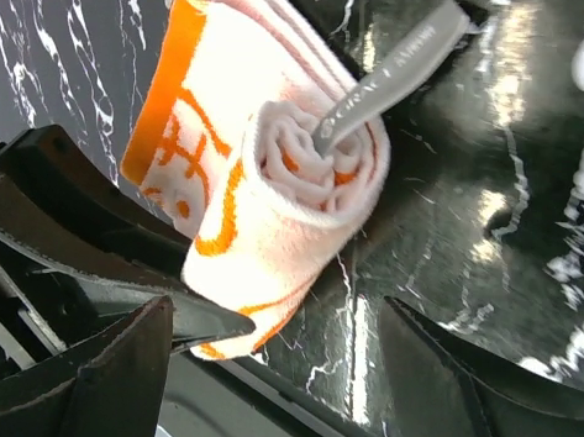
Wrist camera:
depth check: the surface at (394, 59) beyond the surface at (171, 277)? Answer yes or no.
No.

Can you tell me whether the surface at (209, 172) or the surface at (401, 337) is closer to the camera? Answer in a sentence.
Comparing the surface at (209, 172) with the surface at (401, 337), the nearer to the camera is the surface at (401, 337).

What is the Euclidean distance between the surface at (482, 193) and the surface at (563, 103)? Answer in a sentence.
The segment joining the surface at (482, 193) and the surface at (563, 103) has a length of 3.5 cm.

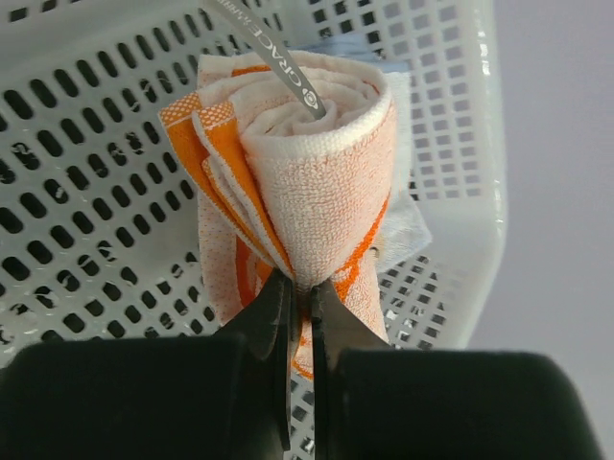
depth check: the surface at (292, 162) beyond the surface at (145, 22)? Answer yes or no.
No.

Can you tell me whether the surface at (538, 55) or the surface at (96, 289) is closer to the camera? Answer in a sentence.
Comparing the surface at (538, 55) with the surface at (96, 289), the nearer to the camera is the surface at (96, 289).

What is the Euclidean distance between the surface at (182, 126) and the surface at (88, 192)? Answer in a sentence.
The segment joining the surface at (182, 126) and the surface at (88, 192) has a length of 6.7 cm.

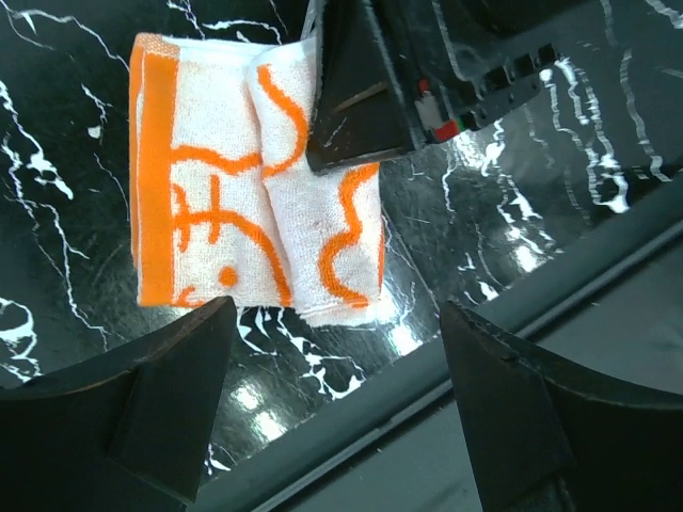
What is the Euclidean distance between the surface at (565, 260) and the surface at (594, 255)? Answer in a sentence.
The segment joining the surface at (565, 260) and the surface at (594, 255) has a length of 2.2 cm.

